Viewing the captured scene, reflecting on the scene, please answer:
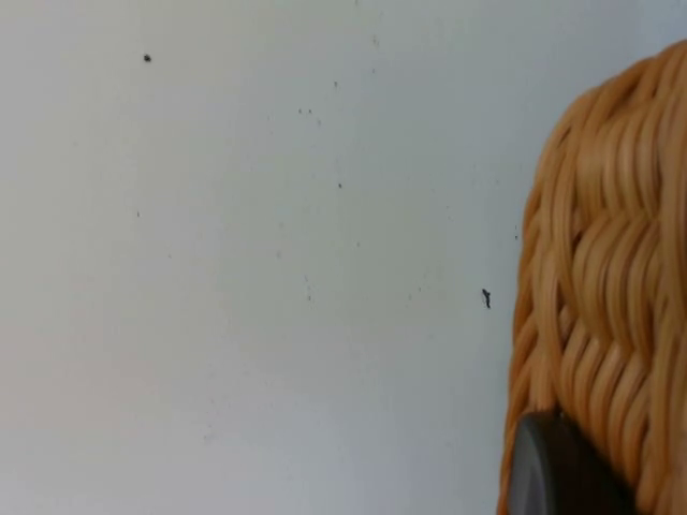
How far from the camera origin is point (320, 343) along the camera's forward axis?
26.5cm

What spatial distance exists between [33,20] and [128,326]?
4.08 inches

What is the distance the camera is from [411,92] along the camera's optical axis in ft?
0.901

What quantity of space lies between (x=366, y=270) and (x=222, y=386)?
2.87 inches

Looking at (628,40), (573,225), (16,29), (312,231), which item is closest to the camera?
(573,225)

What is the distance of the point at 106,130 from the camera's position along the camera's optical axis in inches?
8.80

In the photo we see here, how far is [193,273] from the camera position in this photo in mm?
241

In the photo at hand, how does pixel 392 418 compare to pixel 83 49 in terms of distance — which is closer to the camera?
pixel 83 49

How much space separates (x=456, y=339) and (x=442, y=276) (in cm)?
3.0

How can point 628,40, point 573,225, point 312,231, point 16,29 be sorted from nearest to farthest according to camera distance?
point 573,225
point 16,29
point 312,231
point 628,40

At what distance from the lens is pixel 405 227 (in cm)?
27.2

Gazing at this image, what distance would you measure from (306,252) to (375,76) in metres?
0.078

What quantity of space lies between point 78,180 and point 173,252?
0.039 metres

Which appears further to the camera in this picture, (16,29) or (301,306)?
(301,306)

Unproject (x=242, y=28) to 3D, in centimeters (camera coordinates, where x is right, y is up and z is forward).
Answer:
(-3.9, 8.9, 24.4)

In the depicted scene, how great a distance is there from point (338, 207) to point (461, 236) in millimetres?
59

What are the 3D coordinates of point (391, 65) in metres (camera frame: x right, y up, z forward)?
(0.018, 0.083, 0.270)

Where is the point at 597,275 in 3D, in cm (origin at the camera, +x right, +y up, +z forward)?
(3.2, -0.1, 8.4)

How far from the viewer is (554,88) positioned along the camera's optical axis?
305 mm

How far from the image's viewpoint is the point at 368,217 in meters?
0.264

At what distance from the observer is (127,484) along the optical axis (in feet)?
0.769

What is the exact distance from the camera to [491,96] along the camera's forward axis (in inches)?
11.36
